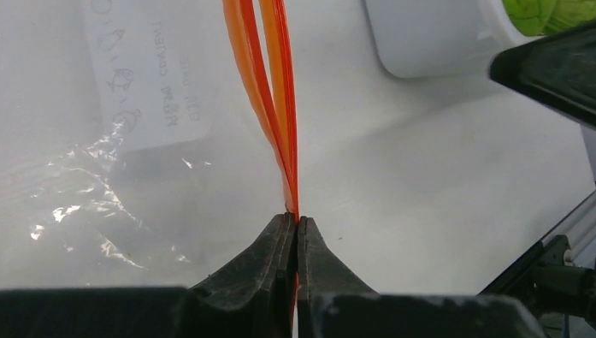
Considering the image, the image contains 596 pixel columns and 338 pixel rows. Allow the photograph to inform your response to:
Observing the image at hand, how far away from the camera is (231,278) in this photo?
0.275ft

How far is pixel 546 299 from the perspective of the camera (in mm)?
464

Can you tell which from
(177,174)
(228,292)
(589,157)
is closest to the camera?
(228,292)

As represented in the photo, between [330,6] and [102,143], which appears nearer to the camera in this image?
[102,143]

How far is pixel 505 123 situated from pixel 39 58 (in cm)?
51.6

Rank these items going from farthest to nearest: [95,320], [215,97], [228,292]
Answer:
[215,97] → [228,292] → [95,320]

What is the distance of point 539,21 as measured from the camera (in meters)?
0.270

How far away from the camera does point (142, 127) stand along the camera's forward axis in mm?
268

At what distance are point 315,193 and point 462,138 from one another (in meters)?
0.224

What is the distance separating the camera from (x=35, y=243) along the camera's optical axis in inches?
9.04

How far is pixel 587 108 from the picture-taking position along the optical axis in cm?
14.9

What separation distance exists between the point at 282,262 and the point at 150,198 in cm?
19.3

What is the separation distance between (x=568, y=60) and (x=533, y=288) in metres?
0.438

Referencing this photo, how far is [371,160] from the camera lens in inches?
14.56

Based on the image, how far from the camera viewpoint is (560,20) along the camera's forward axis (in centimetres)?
28.2

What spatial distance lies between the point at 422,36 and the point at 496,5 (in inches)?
2.97

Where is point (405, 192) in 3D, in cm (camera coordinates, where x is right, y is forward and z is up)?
(11.4, 38.9, -2.5)

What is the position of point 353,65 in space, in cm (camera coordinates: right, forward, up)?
(5.6, 37.2, 10.3)

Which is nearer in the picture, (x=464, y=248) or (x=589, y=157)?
(x=464, y=248)

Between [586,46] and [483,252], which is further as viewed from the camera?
[483,252]

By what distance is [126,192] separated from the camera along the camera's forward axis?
25.9 cm

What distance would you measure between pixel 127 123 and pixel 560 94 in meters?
0.255

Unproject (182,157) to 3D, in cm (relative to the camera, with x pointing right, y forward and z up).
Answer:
(-8.6, 28.0, 0.8)
